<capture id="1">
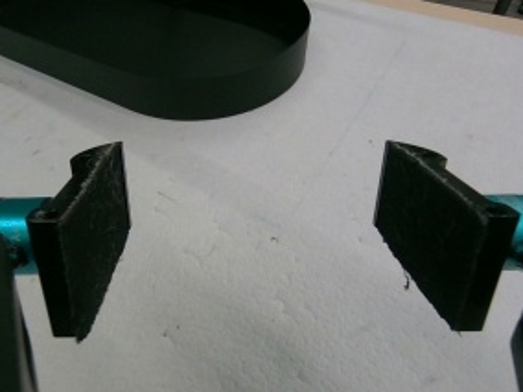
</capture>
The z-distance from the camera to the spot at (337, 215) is 193 mm.
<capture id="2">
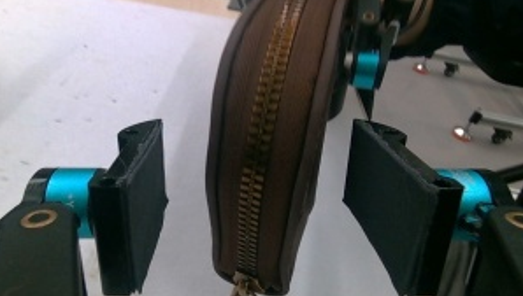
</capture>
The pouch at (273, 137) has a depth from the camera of 101 mm.
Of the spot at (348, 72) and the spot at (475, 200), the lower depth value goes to the spot at (475, 200).
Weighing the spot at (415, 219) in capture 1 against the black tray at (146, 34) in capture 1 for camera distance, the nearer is the spot at (415, 219) in capture 1.
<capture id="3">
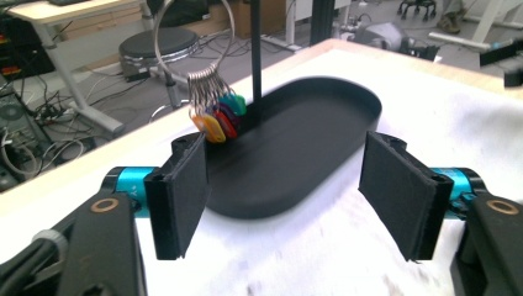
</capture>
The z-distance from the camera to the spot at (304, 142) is 358 mm.
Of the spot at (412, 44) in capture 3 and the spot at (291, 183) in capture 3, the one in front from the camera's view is the spot at (291, 183) in capture 3.
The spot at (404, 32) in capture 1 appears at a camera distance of 316 mm.
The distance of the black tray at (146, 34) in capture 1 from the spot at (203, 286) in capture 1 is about 234 mm.
